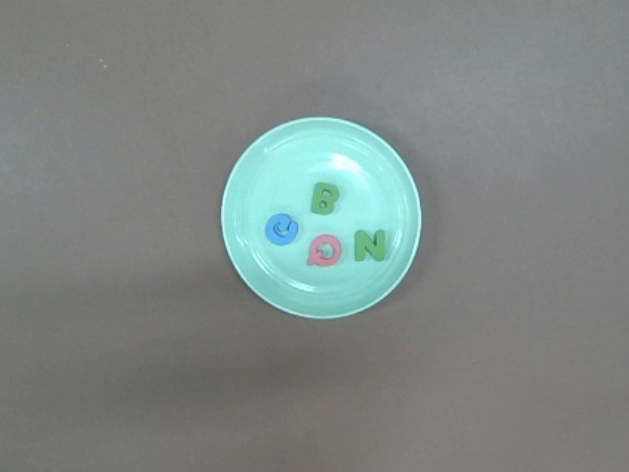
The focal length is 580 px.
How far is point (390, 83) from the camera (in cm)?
56.2
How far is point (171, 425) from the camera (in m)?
0.65
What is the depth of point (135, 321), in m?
0.62
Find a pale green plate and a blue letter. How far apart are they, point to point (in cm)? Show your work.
Pale green plate: at (255, 272), depth ≈ 59.1 cm
Blue letter: at (281, 227), depth ≈ 58.9 cm
Offset across the image ≈ 5.2 cm
Depth offset = 59.1 - 58.9 = 0.2 cm
Total distance = √(offset across the image² + depth offset²) = √(5.2² + 0.2²) = 5.2 cm
